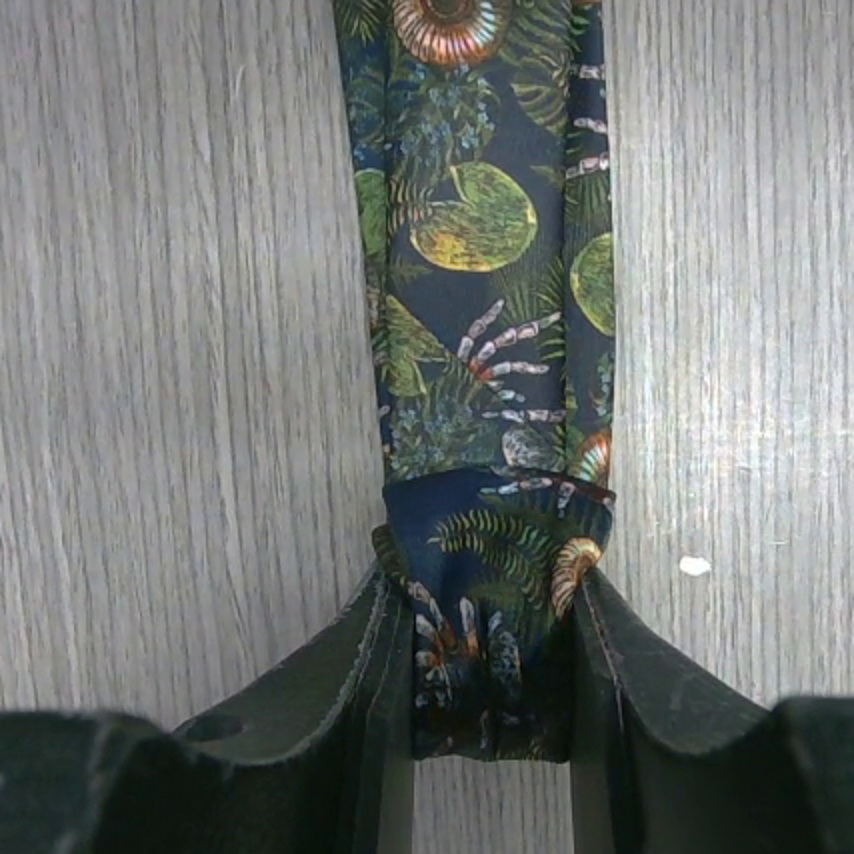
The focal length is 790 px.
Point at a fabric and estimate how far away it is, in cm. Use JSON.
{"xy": [477, 111], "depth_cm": 14.0}
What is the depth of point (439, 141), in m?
0.141
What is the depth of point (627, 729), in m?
0.075
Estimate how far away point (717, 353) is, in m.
0.151
